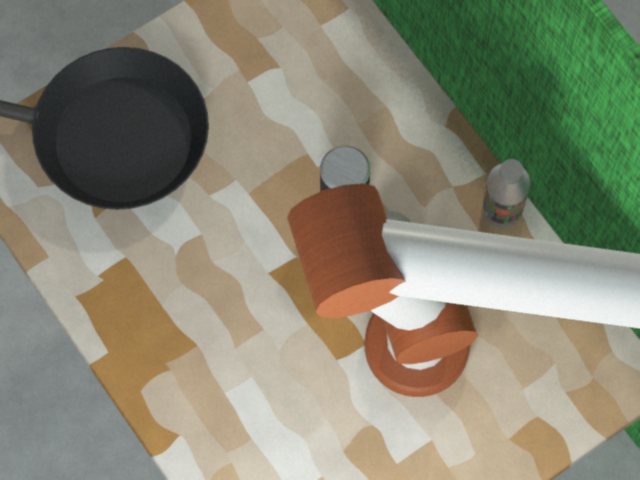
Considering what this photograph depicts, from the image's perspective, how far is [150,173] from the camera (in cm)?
270.3

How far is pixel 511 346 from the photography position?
103.22 inches

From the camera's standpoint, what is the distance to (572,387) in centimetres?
260.3

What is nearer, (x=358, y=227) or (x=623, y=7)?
(x=358, y=227)

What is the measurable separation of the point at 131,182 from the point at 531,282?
74.2cm

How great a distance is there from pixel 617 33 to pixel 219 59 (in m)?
0.588

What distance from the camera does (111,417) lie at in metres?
3.426

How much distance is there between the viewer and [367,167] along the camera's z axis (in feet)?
8.457

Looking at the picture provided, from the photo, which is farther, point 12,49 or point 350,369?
point 12,49

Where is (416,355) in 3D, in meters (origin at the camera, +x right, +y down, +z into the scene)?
(0.119, 0.142, 2.440)

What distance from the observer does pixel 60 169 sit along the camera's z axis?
269.9 centimetres

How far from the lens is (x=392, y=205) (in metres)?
2.690

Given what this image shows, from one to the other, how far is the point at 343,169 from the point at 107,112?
0.370 meters

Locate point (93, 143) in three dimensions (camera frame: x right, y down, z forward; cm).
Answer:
(-31.1, -13.2, 271.8)

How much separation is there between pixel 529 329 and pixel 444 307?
0.868 ft

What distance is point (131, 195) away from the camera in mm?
2692

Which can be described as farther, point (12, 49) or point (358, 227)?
point (12, 49)
